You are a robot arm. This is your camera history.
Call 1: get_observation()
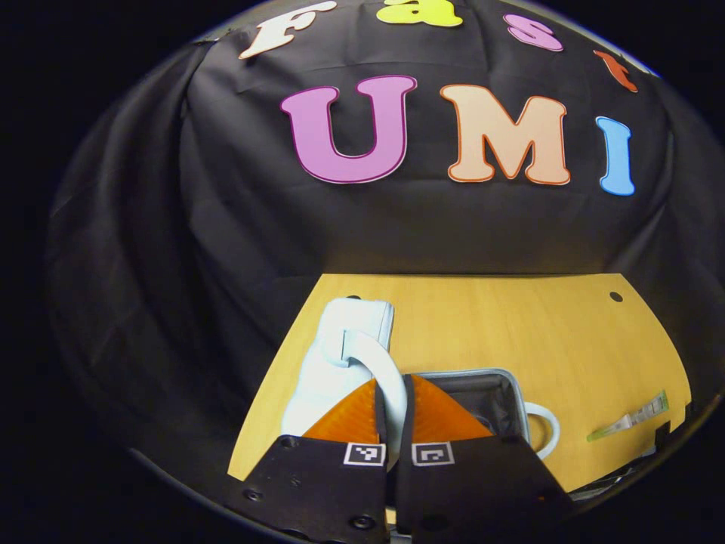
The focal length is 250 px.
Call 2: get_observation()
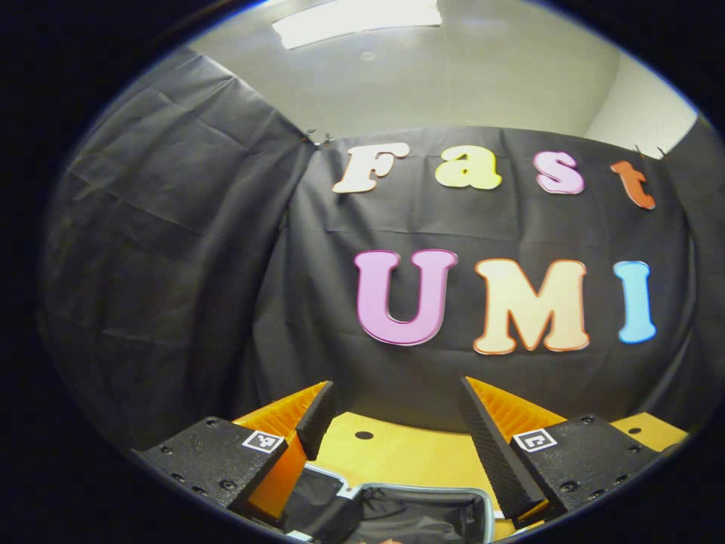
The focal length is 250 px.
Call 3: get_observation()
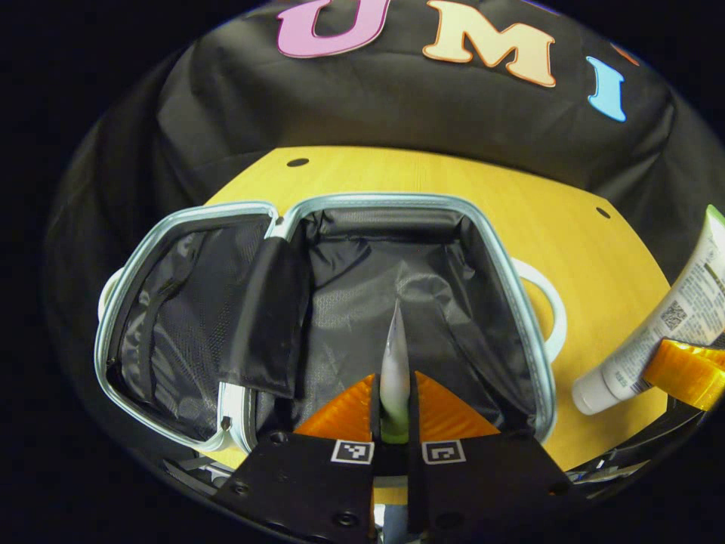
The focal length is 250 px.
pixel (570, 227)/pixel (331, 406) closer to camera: pixel (331, 406)
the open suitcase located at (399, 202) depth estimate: 10.5 inches
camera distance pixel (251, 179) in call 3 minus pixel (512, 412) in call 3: 13.9 inches
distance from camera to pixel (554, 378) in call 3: 6.9 inches
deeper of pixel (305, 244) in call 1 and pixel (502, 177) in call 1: pixel (305, 244) in call 1
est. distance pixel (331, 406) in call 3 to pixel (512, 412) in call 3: 5.7 inches
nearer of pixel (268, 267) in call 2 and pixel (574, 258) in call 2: pixel (574, 258) in call 2
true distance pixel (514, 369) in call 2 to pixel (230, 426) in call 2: 26.7 inches
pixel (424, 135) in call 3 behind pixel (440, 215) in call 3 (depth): 9.3 inches
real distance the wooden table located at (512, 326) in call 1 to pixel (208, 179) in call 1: 37.9 inches
